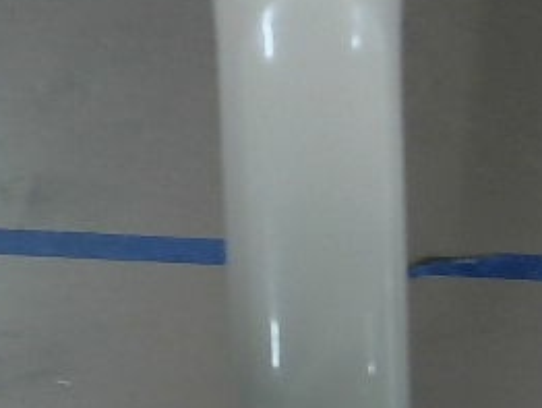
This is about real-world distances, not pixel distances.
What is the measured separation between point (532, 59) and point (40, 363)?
8.03 inches

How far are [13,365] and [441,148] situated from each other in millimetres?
174

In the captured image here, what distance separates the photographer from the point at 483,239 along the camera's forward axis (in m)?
0.337

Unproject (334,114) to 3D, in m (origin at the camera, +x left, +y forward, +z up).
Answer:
(-0.008, 0.116, 0.011)

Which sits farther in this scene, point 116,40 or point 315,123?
point 116,40

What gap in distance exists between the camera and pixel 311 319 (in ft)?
0.390

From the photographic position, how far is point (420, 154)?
325mm

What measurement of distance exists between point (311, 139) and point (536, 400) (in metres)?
0.275

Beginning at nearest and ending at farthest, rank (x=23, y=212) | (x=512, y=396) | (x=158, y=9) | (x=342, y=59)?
(x=342, y=59) → (x=158, y=9) → (x=23, y=212) → (x=512, y=396)

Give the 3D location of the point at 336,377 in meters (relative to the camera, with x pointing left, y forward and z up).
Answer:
(-0.008, 0.120, -0.022)

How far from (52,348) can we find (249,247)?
0.816ft

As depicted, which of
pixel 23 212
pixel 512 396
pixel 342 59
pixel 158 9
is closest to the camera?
pixel 342 59

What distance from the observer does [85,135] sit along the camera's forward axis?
0.321 meters

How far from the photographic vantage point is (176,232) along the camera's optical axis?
334mm

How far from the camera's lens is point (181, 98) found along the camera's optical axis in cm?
31.7

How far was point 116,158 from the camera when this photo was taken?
32.4 centimetres

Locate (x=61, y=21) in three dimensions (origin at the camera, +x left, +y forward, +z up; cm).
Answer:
(6.7, 30.7, 5.8)

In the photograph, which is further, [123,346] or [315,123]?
[123,346]

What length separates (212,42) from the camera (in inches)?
12.22

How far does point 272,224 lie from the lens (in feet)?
0.386

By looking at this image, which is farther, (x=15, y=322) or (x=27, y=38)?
(x=15, y=322)

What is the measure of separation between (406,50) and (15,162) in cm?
13.6

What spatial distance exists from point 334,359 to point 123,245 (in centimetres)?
22.5
